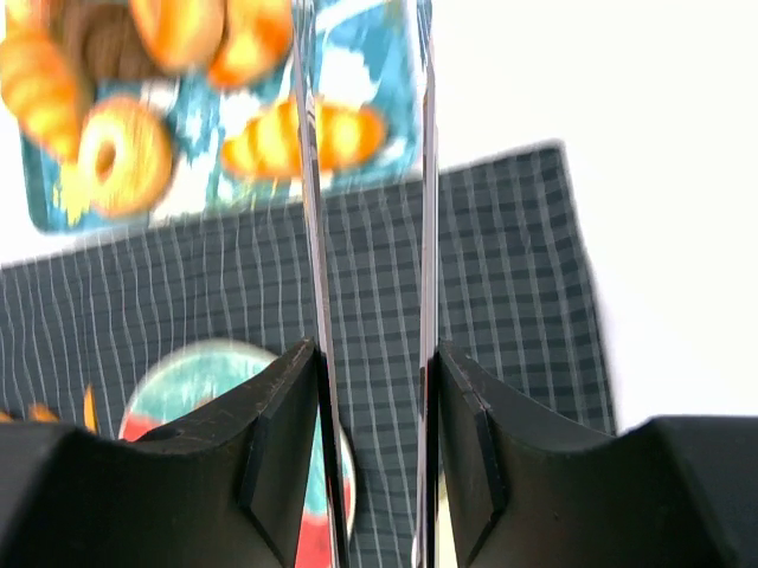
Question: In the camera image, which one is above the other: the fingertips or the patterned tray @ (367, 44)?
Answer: the patterned tray @ (367, 44)

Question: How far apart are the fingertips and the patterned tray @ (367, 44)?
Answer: 29 cm

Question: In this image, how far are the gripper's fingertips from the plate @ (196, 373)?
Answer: 28 cm

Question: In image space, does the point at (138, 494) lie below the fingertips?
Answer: yes

